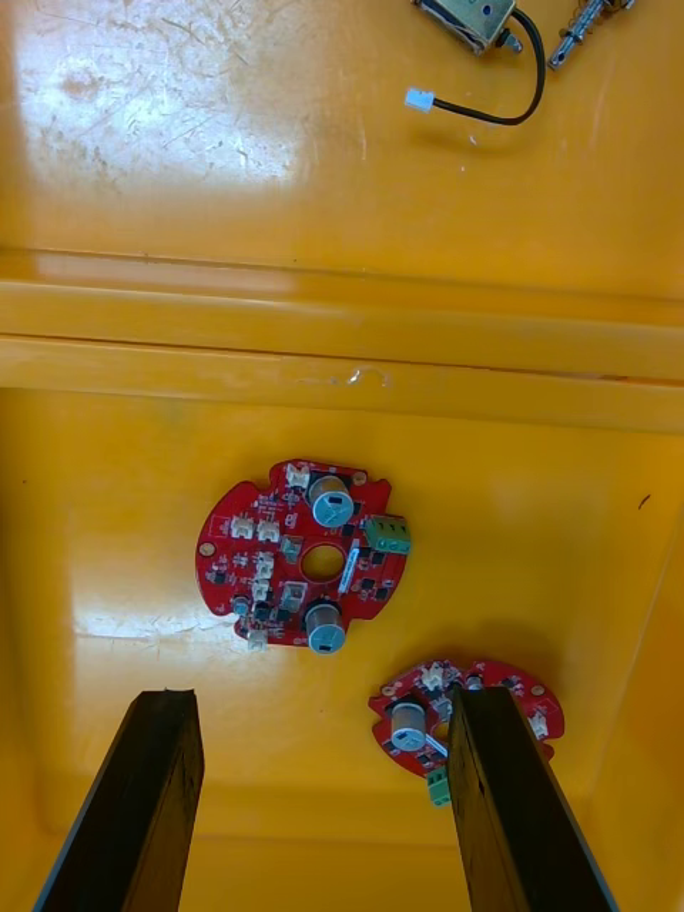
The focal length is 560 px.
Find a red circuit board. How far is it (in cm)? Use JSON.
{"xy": [271, 587], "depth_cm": 24.2}
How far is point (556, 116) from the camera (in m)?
0.195
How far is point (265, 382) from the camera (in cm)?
16.2
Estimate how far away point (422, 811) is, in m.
0.306
